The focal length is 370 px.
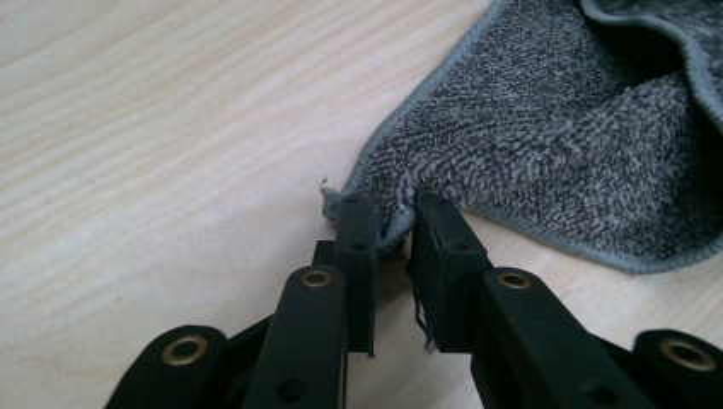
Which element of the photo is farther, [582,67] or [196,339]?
[582,67]

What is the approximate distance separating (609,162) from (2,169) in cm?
18.7

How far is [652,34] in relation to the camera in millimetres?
134

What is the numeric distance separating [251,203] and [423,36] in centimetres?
9.5

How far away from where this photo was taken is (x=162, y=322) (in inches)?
4.09

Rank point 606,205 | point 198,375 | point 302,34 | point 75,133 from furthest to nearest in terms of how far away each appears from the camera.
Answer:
point 302,34, point 75,133, point 606,205, point 198,375

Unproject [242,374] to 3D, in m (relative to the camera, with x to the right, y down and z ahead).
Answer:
(-0.020, 0.029, 0.062)

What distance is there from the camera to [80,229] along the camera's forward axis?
0.112 meters

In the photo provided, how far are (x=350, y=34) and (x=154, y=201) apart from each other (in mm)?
95

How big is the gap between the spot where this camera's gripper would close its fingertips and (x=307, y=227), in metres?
0.027

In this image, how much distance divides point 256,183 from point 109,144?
5.2 cm

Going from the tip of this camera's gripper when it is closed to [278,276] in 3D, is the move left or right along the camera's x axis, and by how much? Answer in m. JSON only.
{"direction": "left", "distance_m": 0.034}

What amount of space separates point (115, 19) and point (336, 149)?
103mm

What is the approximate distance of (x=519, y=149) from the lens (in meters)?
0.105

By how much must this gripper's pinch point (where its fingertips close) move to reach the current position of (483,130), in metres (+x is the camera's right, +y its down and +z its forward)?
(0.028, -0.030, 0.000)

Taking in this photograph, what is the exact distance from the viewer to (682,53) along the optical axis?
11.9cm

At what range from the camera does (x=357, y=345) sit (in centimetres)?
7.7

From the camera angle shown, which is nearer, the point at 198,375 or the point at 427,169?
the point at 198,375

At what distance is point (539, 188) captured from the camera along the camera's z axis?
0.104m

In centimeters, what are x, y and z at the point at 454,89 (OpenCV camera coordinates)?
(3.1, -3.9, 12.5)

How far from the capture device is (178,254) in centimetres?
11.1

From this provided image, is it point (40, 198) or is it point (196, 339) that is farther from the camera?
point (40, 198)

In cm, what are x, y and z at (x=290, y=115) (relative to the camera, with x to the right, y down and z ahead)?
(-2.5, -3.2, 13.1)

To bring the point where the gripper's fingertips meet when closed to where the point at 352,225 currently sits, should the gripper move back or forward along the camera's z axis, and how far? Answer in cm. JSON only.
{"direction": "back", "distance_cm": 3.1}

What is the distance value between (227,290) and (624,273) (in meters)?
0.117

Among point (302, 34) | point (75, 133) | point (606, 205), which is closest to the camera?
point (606, 205)

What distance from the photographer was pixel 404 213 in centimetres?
9.8
